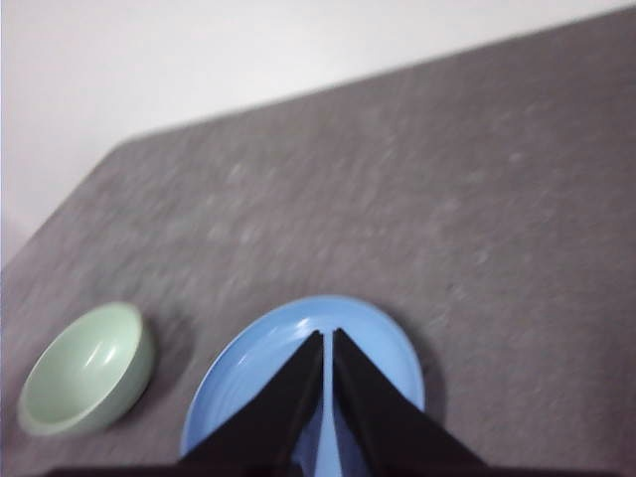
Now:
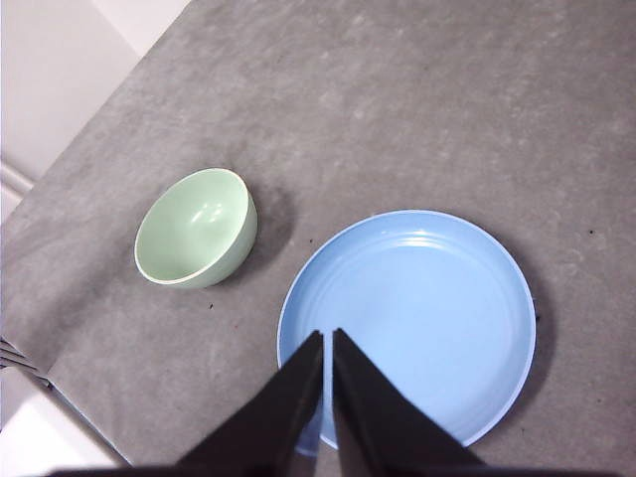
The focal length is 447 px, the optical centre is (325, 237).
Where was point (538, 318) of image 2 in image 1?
[425, 369]
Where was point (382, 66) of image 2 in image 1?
[260, 198]
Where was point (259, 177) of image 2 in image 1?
[156, 311]
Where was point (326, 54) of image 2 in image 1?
[211, 198]
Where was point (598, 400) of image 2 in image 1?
[492, 429]
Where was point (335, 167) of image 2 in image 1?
[228, 286]
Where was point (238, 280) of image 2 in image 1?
[138, 418]
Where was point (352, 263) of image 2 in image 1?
[252, 366]
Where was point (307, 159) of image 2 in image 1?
[202, 285]
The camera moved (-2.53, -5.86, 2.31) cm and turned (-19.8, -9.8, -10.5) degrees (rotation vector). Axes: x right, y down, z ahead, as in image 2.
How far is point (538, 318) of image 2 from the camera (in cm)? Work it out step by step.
Same point in image 1: (425, 369)
Lens distortion: small
Corrected for the turn = (425, 369) rotated by (19.8, 9.8, 10.5) degrees = (490, 237)
Shift in y = 237 - 318 = -81 px
Pixels from centre = 237 - 237 = 0 px
Depth = (focal length * move down - pixels from centre * move ahead) / shift = (447 * (-5.86) - 0 * 2.31) / (-81) = (-2619.42 - 0) / (-81) = -2619.42 / (-81) = 32.3 cm
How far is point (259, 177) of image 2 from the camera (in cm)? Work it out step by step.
Same point in image 1: (156, 311)
Lens distortion: small
Corrected for the turn = (156, 311) rotated by (19.8, 9.8, 10.5) degrees = (241, 131)
Shift in y = 131 - 177 = -46 px
Pixels from centre = 131 - 237 = -106 px
Depth = (focal length * move down - pixels from centre * move ahead) / shift = (447 * (-5.86) - (-106) * 2.31) / (-46) = (-2619.42 - (-244.86)) / (-46) = -2374.56 / (-46) = 51.6 cm
